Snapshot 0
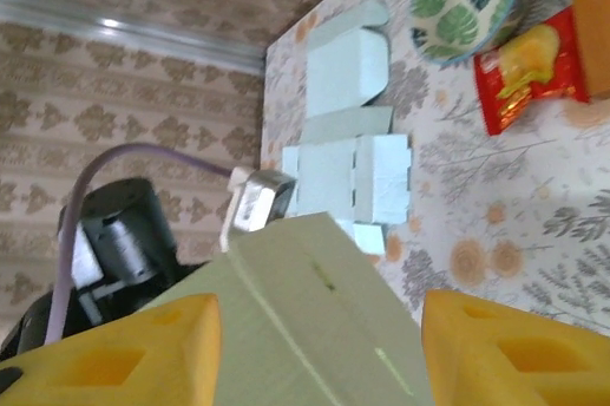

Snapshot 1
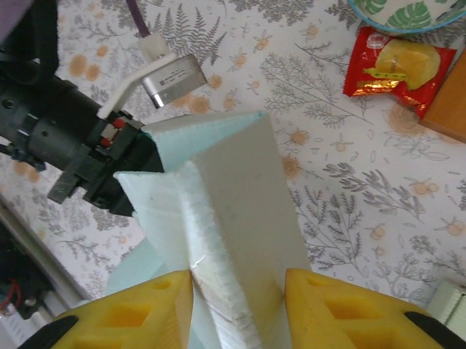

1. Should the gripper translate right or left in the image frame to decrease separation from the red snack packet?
Right
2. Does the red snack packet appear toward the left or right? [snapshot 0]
Right
